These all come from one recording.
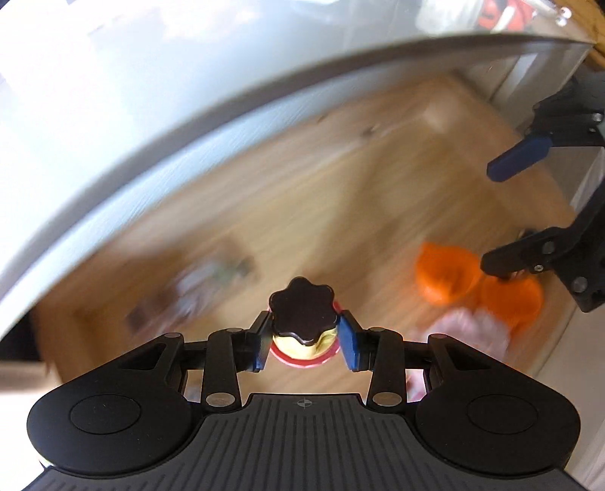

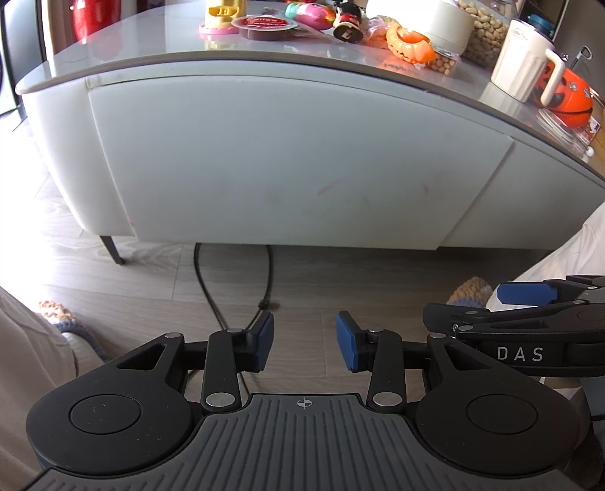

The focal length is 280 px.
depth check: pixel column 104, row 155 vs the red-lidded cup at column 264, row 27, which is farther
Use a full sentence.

Between pixel column 104, row 155 and the red-lidded cup at column 264, row 27, the one lying at greater depth is pixel column 104, row 155.

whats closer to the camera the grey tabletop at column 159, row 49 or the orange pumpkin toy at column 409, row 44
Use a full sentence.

Looking at the grey tabletop at column 159, row 49 and the orange pumpkin toy at column 409, row 44, the camera sits closer to the grey tabletop.

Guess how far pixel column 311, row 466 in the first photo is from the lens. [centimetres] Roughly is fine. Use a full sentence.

The distance between the camera and pixel column 311, row 466 in the first photo comes out to 4 cm.

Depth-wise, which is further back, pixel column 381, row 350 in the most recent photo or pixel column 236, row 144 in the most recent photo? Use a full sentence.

Depth comparison of pixel column 381, row 350 in the most recent photo and pixel column 236, row 144 in the most recent photo: the farther is pixel column 236, row 144 in the most recent photo.

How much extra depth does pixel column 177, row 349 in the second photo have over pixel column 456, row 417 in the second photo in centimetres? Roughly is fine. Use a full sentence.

The front-to-back separation from pixel column 456, row 417 in the second photo back to pixel column 177, row 349 in the second photo is 3 cm.

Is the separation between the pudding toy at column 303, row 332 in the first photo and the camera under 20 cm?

yes

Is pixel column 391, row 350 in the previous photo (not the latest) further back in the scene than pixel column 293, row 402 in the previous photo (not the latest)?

yes

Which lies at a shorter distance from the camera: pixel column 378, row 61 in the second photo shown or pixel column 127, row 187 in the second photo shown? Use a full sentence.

Weighing pixel column 378, row 61 in the second photo shown against pixel column 127, row 187 in the second photo shown for camera distance, the nearer is pixel column 378, row 61 in the second photo shown.

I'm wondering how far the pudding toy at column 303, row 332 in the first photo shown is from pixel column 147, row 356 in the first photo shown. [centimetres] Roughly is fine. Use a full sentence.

The vector from pixel column 147, row 356 in the first photo shown to the pudding toy at column 303, row 332 in the first photo shown has a length of 7 cm.

